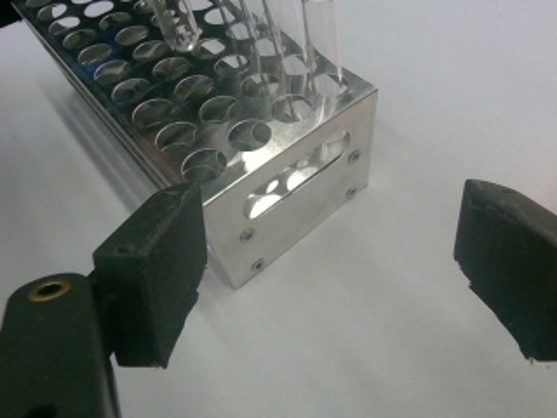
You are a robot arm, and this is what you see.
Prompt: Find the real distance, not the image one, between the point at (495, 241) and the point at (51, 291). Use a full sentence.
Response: Measured in 3D, the distance from the point at (495, 241) to the point at (51, 291) is 9.4 centimeters.

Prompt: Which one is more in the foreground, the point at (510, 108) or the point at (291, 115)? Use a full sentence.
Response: Out of the point at (510, 108) and the point at (291, 115), closest to the camera is the point at (291, 115).

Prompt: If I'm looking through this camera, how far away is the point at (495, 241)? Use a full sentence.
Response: The range from the camera to the point at (495, 241) is 8.6 centimeters.

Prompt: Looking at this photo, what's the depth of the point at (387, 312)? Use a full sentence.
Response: The point at (387, 312) has a depth from the camera of 18.4 centimeters.

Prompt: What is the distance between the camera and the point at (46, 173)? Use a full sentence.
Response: The point at (46, 173) appears at a camera distance of 27.0 centimeters.

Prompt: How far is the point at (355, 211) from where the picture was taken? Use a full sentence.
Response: The camera is separated from the point at (355, 211) by 22.0 centimeters.

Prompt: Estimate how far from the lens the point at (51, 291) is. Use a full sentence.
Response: Relative to the camera, the point at (51, 291) sits at a depth of 7.1 centimeters.

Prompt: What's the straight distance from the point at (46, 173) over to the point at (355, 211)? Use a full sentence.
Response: A string stretched from the point at (46, 173) to the point at (355, 211) would measure 21.3 centimeters.

